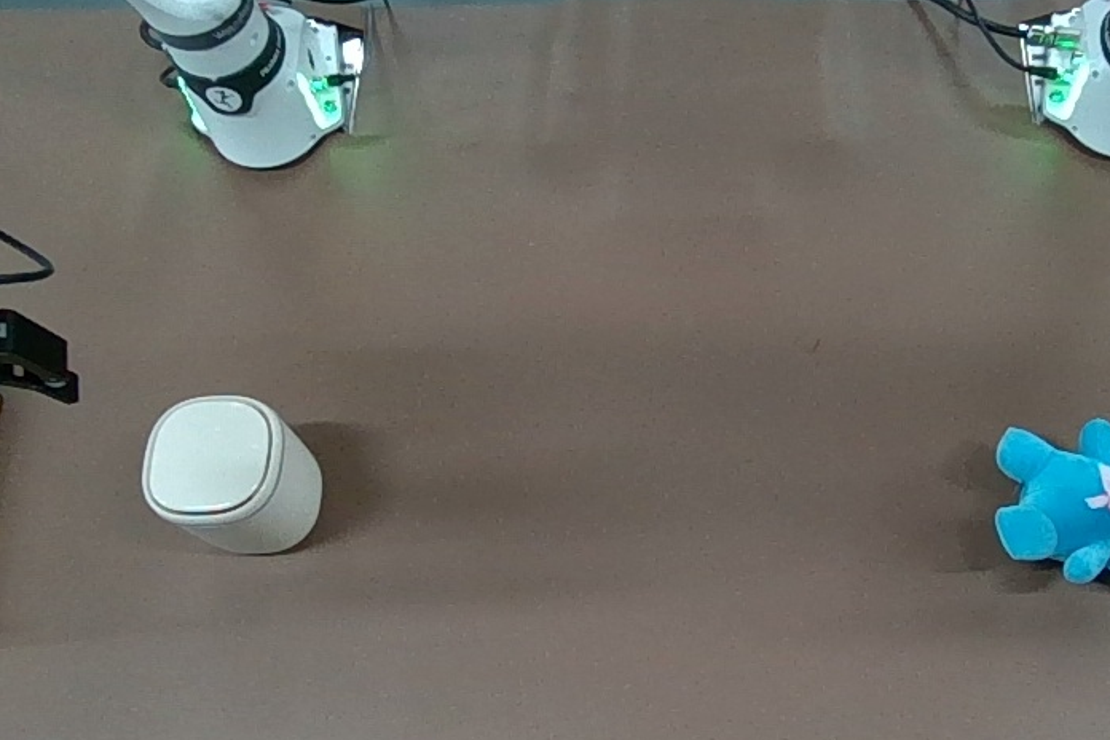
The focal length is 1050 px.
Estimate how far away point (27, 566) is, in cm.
111.8
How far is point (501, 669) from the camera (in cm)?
107.4
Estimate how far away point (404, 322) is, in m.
1.21
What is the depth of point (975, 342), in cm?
119.0
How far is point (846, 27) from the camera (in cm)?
134.6
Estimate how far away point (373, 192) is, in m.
1.28
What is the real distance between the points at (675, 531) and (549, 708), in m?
0.23
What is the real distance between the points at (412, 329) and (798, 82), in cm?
56.7
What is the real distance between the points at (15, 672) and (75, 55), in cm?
80.4
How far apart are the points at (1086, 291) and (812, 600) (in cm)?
49.0
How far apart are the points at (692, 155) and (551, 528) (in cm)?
49.6
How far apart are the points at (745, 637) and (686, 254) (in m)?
0.46
